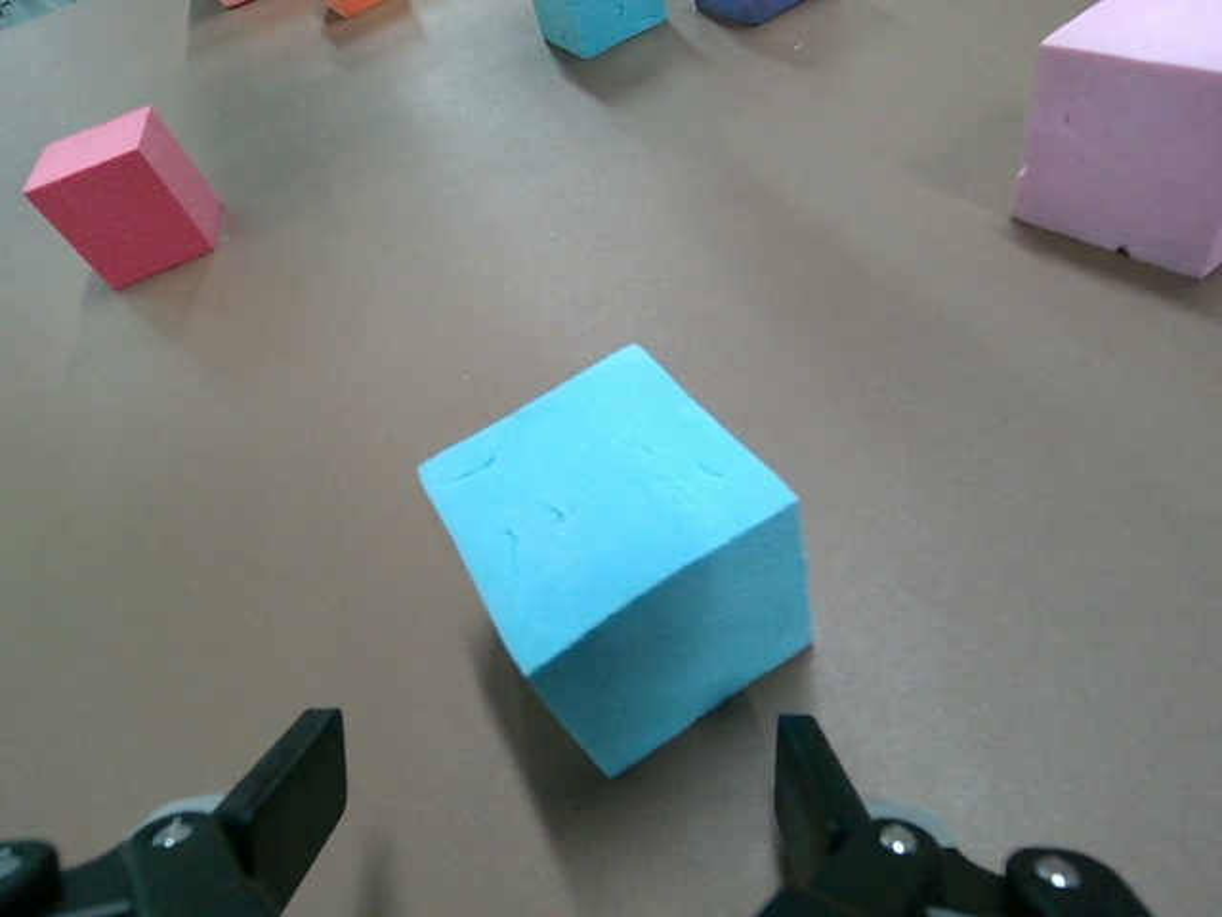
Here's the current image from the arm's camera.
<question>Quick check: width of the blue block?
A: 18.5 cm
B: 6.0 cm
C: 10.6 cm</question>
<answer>B</answer>
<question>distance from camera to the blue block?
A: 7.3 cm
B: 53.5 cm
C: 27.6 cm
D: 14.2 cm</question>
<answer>D</answer>
